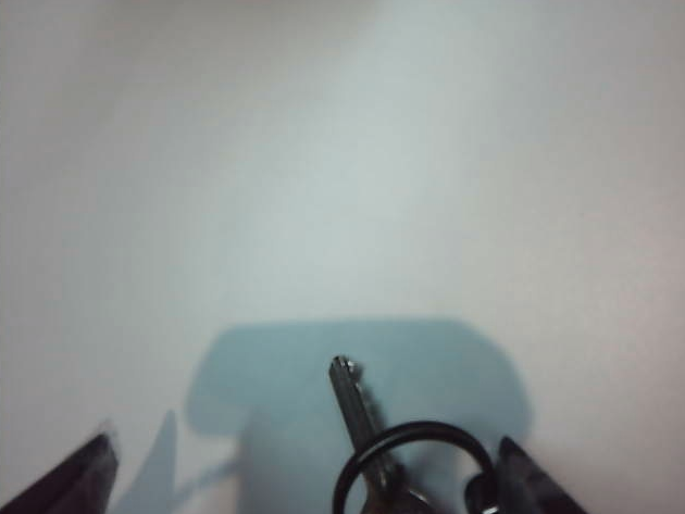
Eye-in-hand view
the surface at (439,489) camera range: 11cm.
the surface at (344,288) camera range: 12cm.
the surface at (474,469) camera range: 11cm.
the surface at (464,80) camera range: 12cm.
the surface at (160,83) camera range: 15cm.
